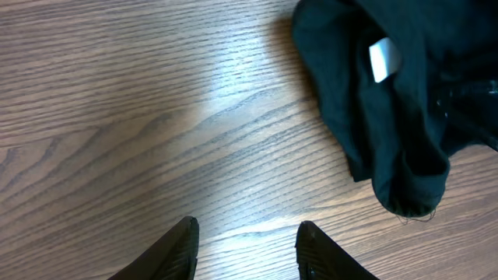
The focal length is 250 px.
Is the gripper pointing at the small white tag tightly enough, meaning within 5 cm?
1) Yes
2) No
2)
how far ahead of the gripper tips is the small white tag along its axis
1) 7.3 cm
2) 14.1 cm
2)
